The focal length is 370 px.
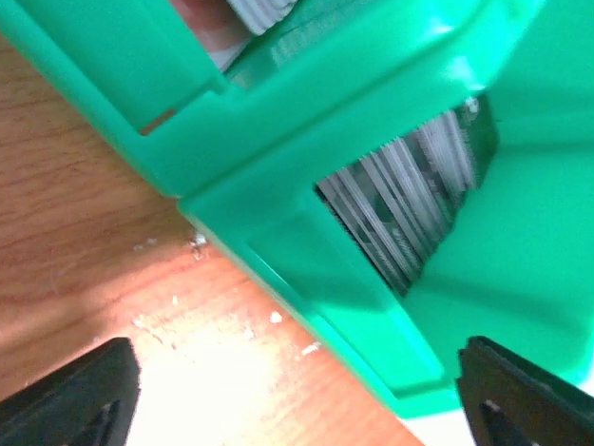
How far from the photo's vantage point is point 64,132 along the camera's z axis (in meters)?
0.094

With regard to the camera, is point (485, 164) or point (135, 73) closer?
point (135, 73)

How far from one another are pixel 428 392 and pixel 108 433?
100mm

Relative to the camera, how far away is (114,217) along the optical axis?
103 mm

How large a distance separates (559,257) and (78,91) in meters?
0.166

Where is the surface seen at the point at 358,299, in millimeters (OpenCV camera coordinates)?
(17, 21, 105)

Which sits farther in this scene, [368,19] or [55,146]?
[55,146]

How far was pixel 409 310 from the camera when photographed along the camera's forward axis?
16.4 cm

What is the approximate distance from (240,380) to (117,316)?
0.051 meters

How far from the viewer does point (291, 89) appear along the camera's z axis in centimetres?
7.2

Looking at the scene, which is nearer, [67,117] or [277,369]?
[67,117]

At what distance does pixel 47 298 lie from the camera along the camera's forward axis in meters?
0.095

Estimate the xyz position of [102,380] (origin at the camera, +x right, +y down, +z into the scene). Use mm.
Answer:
(-42, 34, 78)

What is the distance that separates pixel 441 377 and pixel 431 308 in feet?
0.118

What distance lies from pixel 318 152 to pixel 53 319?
0.081 m

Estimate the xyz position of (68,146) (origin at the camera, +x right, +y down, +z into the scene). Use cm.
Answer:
(-5.9, -2.0, 9.5)

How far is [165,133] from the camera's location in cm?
8.0

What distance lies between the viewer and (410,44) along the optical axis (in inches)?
2.57

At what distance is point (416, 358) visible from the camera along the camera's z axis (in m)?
0.120

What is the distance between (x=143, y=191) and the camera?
4.22 inches

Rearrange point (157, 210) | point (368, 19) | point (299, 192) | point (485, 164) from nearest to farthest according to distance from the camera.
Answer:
point (368, 19) → point (299, 192) → point (157, 210) → point (485, 164)

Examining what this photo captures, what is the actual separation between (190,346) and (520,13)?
0.121m

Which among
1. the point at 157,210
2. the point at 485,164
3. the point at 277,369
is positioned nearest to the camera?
the point at 157,210
